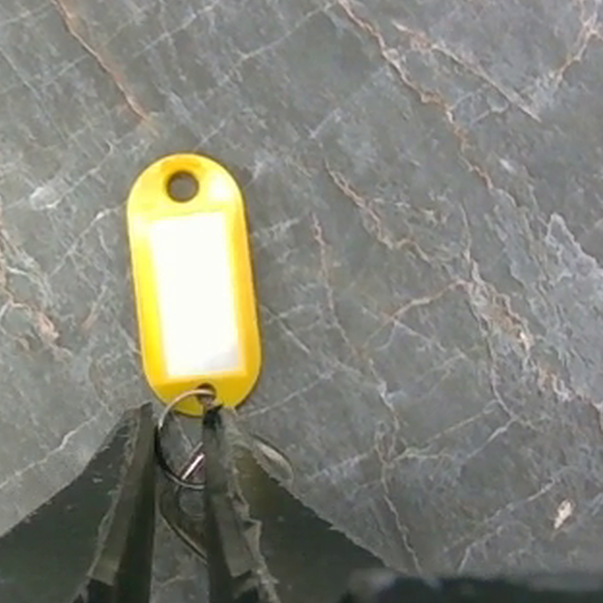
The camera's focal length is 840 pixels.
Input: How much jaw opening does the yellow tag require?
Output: 2.1 cm.
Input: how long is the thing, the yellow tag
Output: 4.3 cm.
